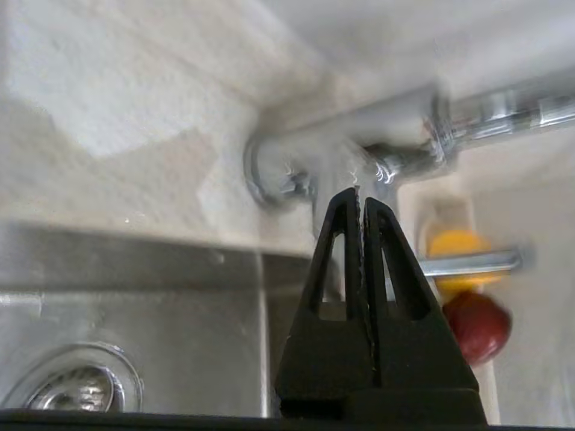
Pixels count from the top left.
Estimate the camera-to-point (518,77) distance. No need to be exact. 26 cm
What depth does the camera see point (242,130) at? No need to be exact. 23 cm
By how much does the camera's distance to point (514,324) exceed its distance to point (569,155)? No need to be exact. 7 cm
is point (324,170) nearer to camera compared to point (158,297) yep
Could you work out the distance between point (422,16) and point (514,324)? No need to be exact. 42 cm
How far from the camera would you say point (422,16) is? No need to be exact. 20 cm
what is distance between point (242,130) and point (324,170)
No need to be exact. 6 cm
